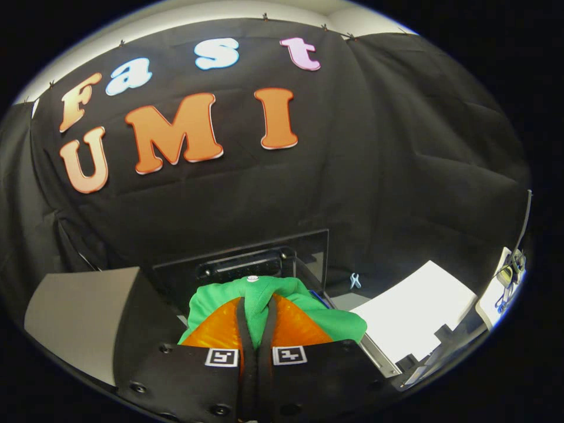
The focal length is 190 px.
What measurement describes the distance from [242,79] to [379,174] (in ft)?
2.885

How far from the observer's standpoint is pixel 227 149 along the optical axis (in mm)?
743

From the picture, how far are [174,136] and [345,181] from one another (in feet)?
2.746

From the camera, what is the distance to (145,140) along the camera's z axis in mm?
606

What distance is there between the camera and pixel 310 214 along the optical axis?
38.45 inches

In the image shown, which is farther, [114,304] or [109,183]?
[109,183]

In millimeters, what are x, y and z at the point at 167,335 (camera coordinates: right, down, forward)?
(-245, 320, 282)

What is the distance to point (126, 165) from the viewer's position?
61.7cm

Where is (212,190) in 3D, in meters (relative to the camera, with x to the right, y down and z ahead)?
(-0.299, -0.109, 0.791)

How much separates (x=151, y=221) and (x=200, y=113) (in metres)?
0.606

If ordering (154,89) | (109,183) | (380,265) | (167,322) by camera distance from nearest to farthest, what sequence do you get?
(167,322) < (154,89) < (109,183) < (380,265)

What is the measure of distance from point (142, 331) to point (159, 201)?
68.6 cm

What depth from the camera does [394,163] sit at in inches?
34.64

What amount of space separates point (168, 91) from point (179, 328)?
3.274 ft

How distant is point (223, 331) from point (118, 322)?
0.797 ft

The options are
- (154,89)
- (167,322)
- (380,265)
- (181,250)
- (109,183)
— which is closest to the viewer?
(167,322)

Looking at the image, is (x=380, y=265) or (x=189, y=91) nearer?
(x=189, y=91)

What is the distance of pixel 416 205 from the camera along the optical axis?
34.97 inches

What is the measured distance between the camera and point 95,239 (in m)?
0.708

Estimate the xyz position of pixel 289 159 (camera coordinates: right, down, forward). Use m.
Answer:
(0.040, -0.268, 0.838)

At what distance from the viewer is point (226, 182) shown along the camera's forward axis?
2.614ft

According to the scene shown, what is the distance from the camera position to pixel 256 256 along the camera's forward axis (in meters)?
0.373

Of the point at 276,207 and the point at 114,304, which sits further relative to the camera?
the point at 276,207
